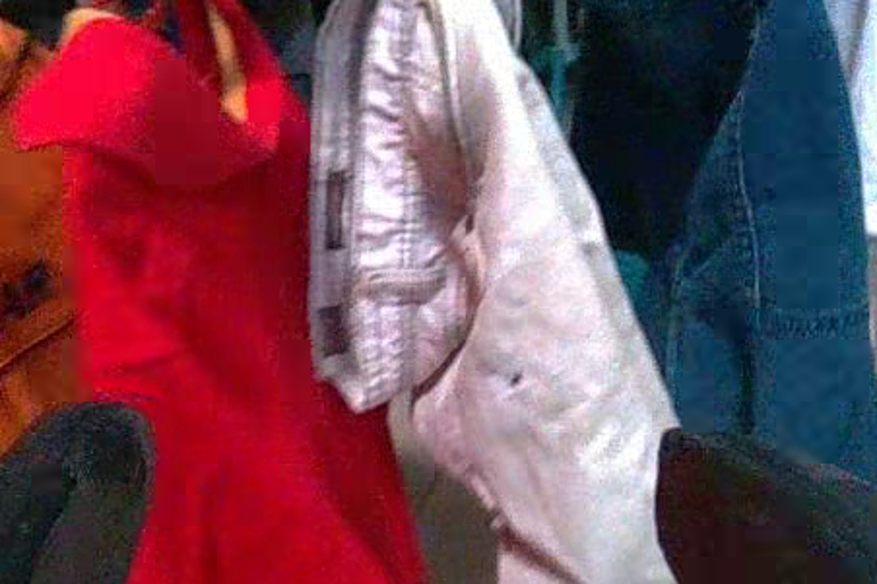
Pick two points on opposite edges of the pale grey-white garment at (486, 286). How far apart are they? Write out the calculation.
Real size ~ 16.9 cm
Endpoints: (315, 350), (606, 243)
Size in pixels = sqrt((606 - 315)**2 + (350 - 243)**2) = 310 px
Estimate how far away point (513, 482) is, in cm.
39.3
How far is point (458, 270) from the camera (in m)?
0.39
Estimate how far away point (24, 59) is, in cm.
38.4
